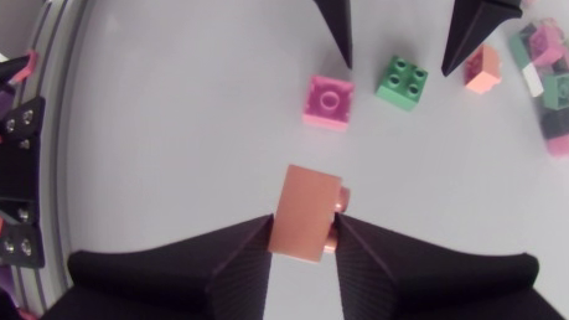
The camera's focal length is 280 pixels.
range to the orange brick at 308,213 (cm) = 9
sensor-to-point at 490,124 distance (cm) = 20
estimated depth of the point at 189,65 (cm) = 23
nearer the camera, the point at 414,315 or the point at 361,56 = point at 414,315
the point at 246,150 z-depth (cm) = 21
estimated depth of the point at 135,96 (cm) = 23
